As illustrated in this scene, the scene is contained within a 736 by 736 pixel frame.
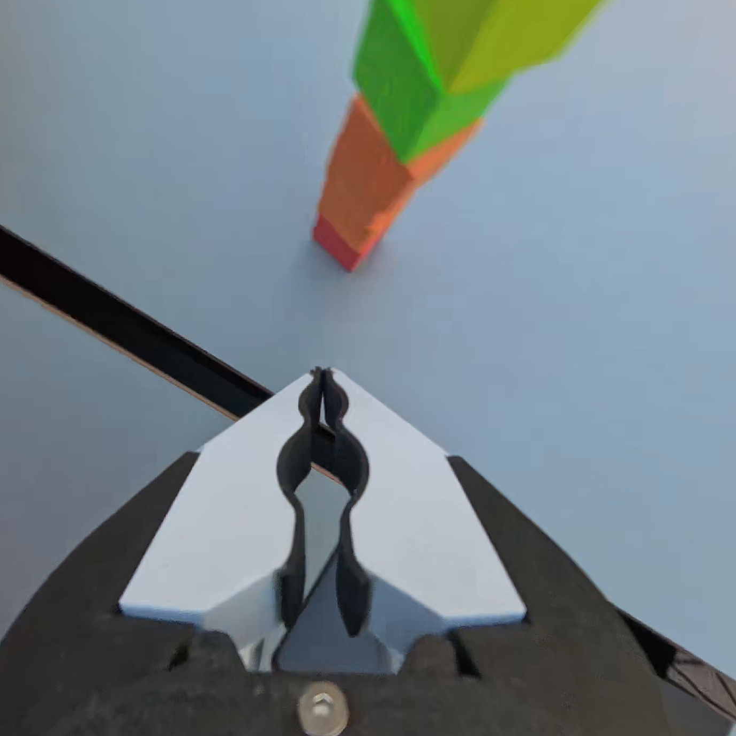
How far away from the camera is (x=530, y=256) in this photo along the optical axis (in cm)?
24.0

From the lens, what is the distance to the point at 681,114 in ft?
0.881

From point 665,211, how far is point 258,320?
22.7 cm

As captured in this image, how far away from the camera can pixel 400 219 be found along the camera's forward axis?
22.4 cm

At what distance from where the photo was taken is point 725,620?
254 mm

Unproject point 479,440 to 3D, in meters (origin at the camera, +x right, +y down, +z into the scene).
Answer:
(0.054, 0.039, 0.226)

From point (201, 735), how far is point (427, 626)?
0.111ft

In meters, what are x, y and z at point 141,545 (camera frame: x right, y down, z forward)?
(-0.039, 0.030, 0.067)

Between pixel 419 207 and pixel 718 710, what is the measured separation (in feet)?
1.108

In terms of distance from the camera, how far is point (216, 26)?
0.207 m

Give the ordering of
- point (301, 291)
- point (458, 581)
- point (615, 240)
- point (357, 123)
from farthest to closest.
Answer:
point (615, 240), point (301, 291), point (357, 123), point (458, 581)

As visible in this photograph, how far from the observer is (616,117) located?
258 mm

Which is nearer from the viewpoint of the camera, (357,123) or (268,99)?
(357,123)

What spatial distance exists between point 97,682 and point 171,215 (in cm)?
19.2

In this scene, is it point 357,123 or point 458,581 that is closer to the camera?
point 458,581

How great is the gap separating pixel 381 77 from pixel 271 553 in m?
0.103

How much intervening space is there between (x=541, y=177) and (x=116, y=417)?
242 millimetres

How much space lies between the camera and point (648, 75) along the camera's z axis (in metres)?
0.265

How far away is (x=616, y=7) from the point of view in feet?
0.860

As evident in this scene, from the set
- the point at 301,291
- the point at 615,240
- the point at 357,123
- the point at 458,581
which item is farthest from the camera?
the point at 615,240

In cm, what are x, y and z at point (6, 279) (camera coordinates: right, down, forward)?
(-16.4, -3.9, 18.2)

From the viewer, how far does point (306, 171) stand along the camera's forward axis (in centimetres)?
21.3

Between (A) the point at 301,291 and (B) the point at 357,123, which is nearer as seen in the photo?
(B) the point at 357,123
